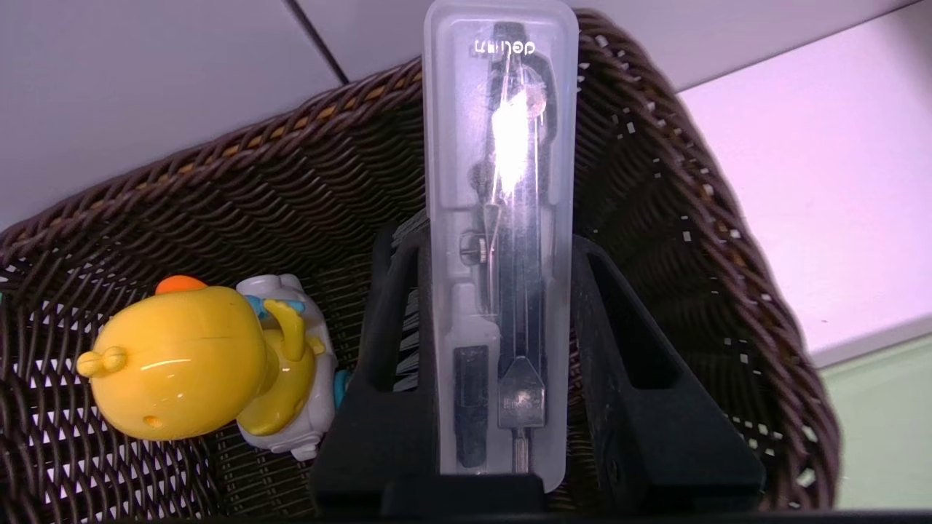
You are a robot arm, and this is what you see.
Length of the yellow toy at [186, 366] (longest side)? Round it. 9 cm
Would a ruler show the yellow toy at [186, 366] as wider than 4 cm? Write 1 for yes and 0 for no. 1
How far does the yellow toy at [186, 366] lie from the point of view of this shot? Round it. 15 cm
